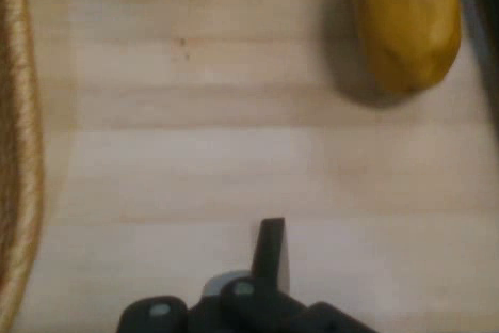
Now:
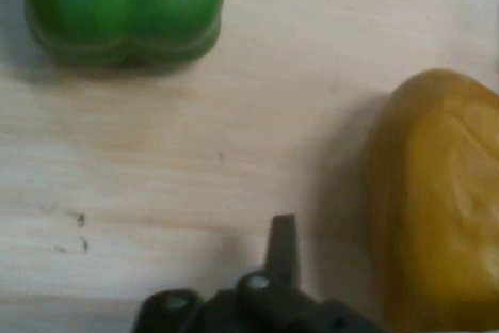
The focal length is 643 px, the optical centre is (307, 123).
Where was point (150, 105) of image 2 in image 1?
out of view
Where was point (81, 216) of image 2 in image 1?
[183, 39]
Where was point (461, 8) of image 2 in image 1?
out of view
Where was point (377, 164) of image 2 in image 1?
out of view
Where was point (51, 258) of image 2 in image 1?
[168, 64]
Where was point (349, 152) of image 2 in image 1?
out of view
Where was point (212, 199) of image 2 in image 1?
[257, 23]
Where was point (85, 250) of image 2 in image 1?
[187, 58]
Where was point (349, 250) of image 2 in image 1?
[346, 46]
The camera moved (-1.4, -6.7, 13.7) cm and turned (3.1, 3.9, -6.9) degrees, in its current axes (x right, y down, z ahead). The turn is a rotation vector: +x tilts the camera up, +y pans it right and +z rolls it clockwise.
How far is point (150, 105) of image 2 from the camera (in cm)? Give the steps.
Match in image 1: out of view, so can't triangulate
Estimated depth ≈ 22.6 cm
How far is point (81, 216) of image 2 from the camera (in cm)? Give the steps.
Match in image 1: (183, 39)
Lens distortion: small
Without the rotation = (183, 39) rotated by (-3.1, -3.9, 6.9) degrees = (147, 56)
Shift in y = 56 − 216 = -160 px
Pixels from centre = 56 − 123 = -67 px
Depth = (focal length × move down − pixels from centre × move ahead) / shift = (643 × (-6.7) − (-67) × 13.7) / (-160) = (-4308.1 − (-917.9)) / (-160) = -3390.2 / (-160) = 21.2 cm
